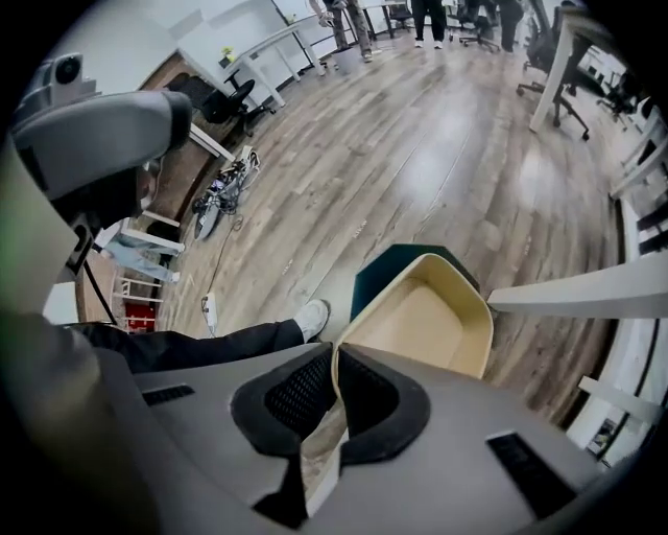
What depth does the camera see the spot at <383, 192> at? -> 63.0 cm
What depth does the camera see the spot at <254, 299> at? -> 78.1 cm
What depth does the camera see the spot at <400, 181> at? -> 61.1 cm
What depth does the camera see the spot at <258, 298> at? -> 77.0 cm
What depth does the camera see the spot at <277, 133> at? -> 109.7 cm
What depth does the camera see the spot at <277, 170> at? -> 94.1 cm
